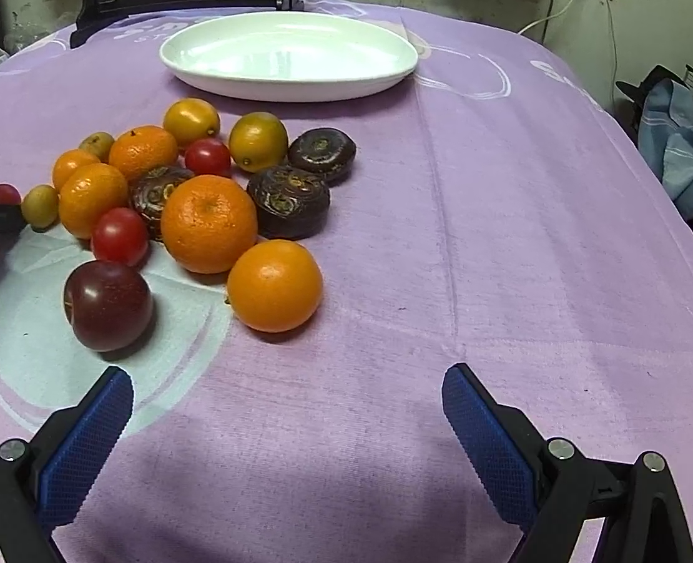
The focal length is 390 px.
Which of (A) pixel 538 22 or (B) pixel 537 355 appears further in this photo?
(A) pixel 538 22

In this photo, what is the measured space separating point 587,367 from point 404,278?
0.351ft

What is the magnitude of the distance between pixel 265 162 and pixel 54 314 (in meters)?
0.15

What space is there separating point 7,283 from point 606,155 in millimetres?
498

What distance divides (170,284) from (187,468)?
0.291 feet

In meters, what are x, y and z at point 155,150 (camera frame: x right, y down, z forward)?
(-0.109, -0.076, 0.192)

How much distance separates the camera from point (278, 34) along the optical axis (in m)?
0.39

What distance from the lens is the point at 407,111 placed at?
0.30 meters

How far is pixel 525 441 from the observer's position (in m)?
0.08

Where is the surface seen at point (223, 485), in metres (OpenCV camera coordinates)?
(-0.041, 0.074, 0.119)

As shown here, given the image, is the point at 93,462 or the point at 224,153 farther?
the point at 224,153

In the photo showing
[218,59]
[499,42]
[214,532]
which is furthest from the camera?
[499,42]

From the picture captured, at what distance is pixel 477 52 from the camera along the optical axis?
1.380 ft

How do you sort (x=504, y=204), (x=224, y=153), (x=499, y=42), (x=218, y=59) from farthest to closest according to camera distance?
(x=499, y=42), (x=218, y=59), (x=504, y=204), (x=224, y=153)

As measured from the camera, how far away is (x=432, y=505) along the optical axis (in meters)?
0.12

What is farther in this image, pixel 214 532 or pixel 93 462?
pixel 214 532

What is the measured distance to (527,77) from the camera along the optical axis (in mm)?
392

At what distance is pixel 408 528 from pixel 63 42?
0.73 meters

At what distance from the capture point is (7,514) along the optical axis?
37 mm

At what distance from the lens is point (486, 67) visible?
388 millimetres

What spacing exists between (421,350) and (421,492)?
0.06 m

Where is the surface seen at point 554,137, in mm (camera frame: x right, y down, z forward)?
(200, -129, 305)

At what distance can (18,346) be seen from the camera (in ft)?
0.43
